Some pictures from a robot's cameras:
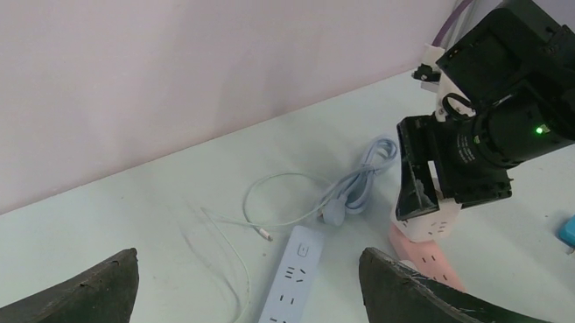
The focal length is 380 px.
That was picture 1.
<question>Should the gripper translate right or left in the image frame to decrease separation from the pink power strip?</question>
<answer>right</answer>
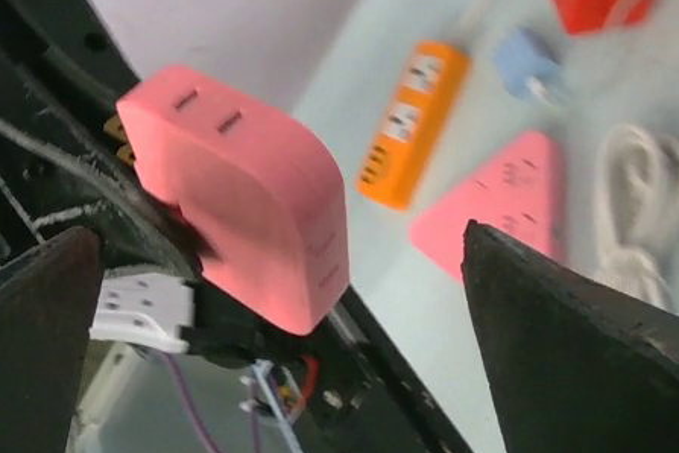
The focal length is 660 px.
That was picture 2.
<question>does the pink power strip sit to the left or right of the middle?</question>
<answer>left</answer>
